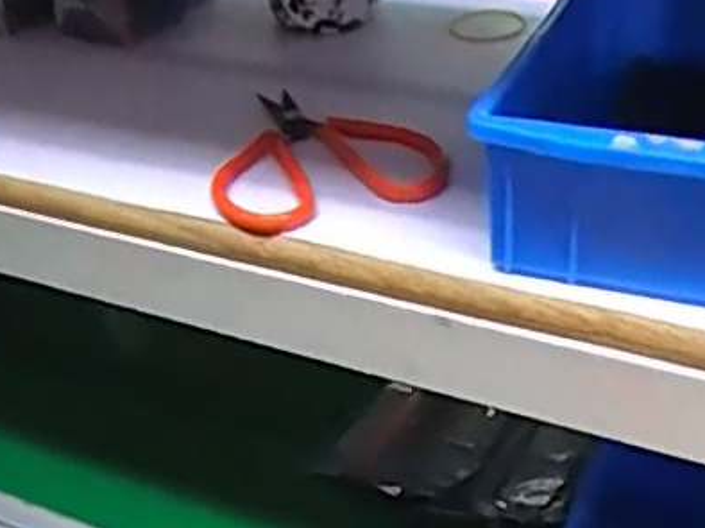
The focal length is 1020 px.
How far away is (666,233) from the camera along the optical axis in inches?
13.22

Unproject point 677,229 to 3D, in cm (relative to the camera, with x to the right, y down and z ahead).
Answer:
(10.6, -1.1, 33.3)

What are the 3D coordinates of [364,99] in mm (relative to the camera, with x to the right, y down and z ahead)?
(7, -100, 621)

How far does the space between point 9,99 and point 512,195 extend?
0.386 meters

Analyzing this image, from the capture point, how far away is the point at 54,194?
0.448 m

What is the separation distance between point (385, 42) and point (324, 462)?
0.250 m

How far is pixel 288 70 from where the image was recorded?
0.579 meters

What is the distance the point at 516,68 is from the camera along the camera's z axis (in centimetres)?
36.3

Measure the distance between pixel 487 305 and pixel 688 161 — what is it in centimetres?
9.1

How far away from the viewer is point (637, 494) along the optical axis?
0.499m

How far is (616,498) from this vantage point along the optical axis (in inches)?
19.65

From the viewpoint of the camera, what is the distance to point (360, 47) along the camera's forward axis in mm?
591

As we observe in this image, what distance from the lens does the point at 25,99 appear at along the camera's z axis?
62.4 cm

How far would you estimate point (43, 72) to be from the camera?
61.4 cm

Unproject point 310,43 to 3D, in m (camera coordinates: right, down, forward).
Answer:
(-0.023, -0.124, 0.577)
